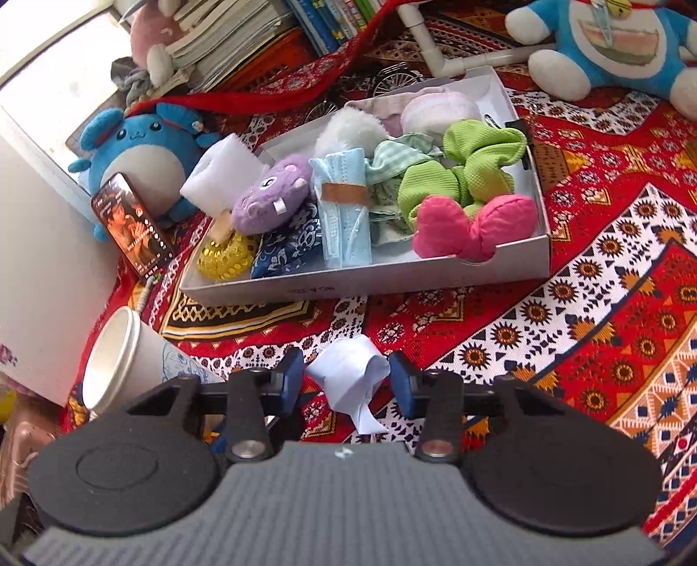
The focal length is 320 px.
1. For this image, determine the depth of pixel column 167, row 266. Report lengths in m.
0.417 m
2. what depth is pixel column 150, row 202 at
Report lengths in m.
0.426 m
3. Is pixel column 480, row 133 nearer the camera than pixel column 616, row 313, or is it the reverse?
pixel column 616, row 313
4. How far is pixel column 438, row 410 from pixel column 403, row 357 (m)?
0.044 m
